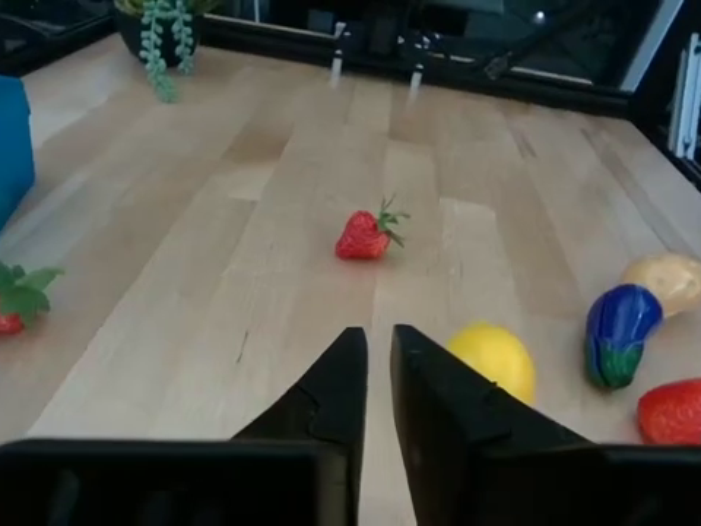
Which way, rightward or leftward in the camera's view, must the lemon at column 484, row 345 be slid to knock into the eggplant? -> rightward
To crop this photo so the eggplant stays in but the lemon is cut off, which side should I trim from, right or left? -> left
